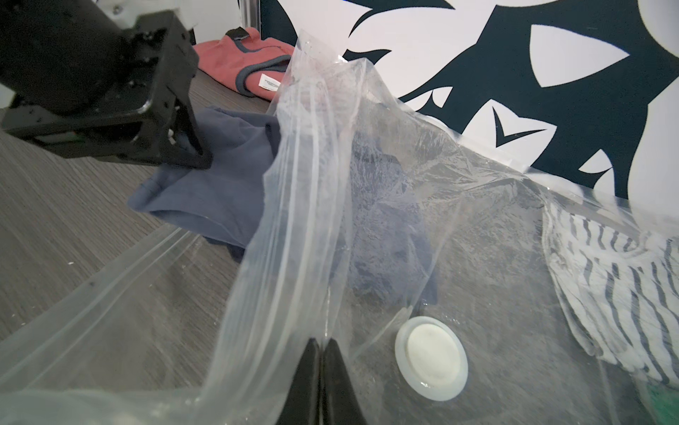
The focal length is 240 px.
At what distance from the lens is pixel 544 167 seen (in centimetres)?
39.6

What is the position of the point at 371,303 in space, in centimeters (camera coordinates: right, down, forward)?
(3.7, 7.4, 21.0)

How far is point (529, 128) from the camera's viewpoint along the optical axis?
38.2 cm

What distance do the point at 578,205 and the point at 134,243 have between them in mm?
564

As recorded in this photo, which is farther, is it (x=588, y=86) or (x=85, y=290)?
(x=588, y=86)

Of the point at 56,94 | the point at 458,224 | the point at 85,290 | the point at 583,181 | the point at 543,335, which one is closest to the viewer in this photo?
the point at 56,94

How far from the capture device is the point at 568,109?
348 mm

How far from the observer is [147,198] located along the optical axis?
157 millimetres

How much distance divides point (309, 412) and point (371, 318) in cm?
15.2

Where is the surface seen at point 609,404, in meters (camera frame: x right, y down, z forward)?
(0.223, 0.141, 0.188)

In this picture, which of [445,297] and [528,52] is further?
[528,52]

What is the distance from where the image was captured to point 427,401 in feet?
0.566

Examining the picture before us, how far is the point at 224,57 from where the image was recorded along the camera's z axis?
431 mm

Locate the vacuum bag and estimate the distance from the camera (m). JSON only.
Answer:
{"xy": [477, 206], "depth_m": 0.315}

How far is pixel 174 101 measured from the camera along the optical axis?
131 millimetres

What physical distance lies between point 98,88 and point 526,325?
0.341 meters

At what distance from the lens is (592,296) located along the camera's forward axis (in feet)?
0.784

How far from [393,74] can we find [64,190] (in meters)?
0.500
